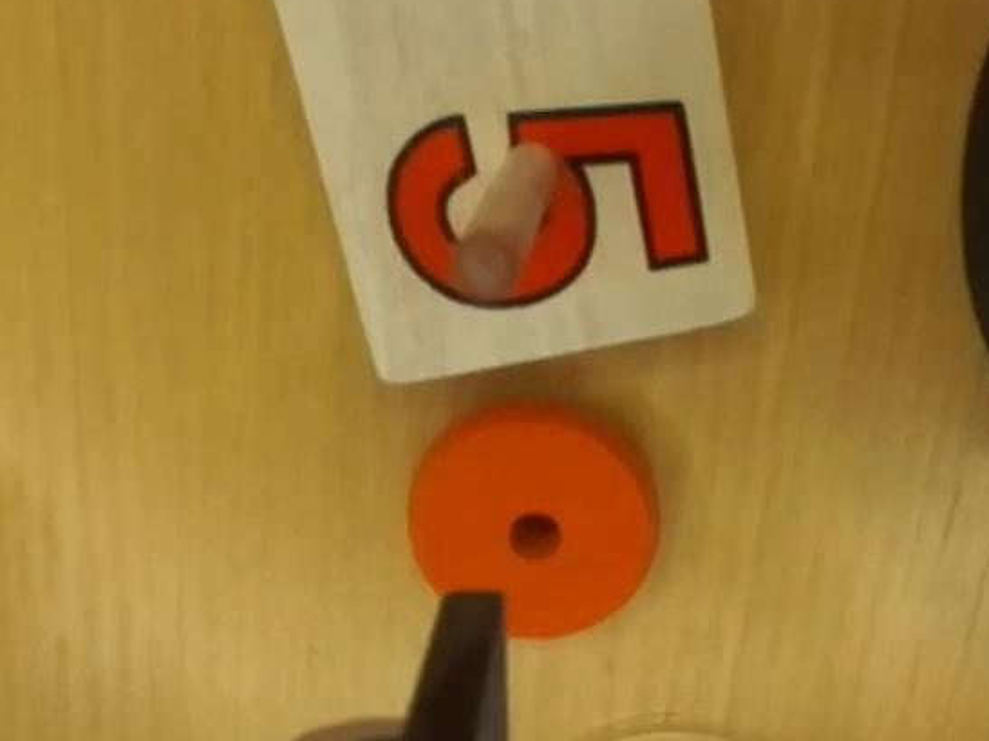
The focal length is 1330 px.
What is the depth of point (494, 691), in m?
0.140
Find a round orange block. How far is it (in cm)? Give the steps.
Pixel: (530, 512)
Endpoints: (428, 453), (642, 581)
Apparent size = √((642 - 428)² + (581 - 453)²) = 249 px
Real size ≈ 3.6 cm
Depth = focal length × real size / apparent size = 1330 × 3.6 / 249 = 19.2 cm
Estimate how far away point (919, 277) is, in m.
0.186
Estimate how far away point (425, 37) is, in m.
0.165
